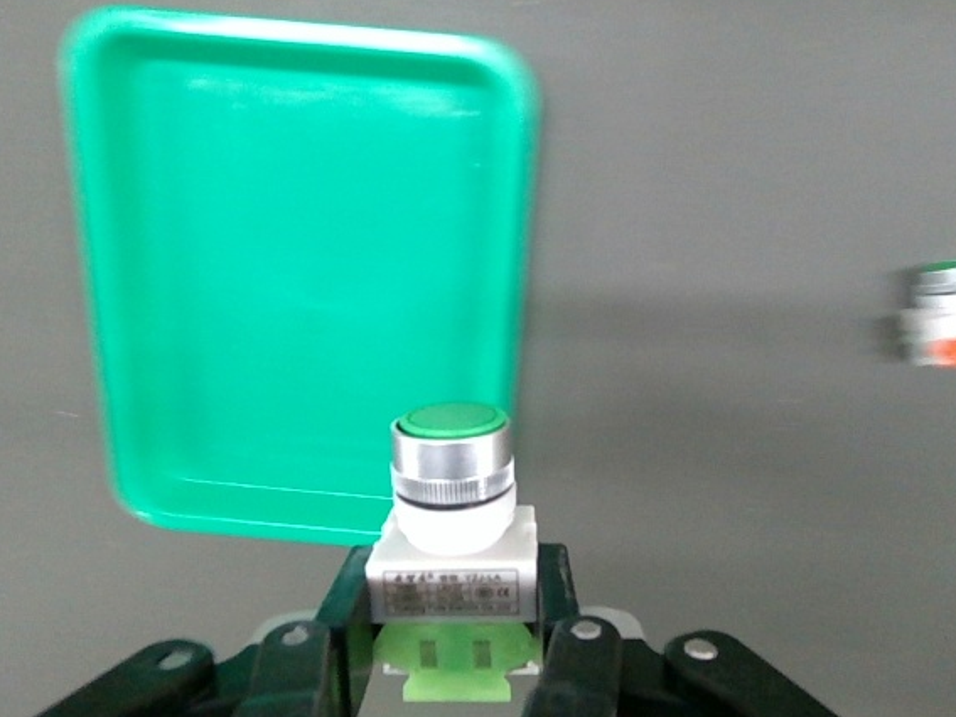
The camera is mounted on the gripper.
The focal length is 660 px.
Would shoving the green tray seen at x=302, y=194 leftward bring it closer to the middle of the picture?

no

A crop window starts centred on the image; to move it farther from the green tray seen at x=302, y=194, should it slide left or right?

right

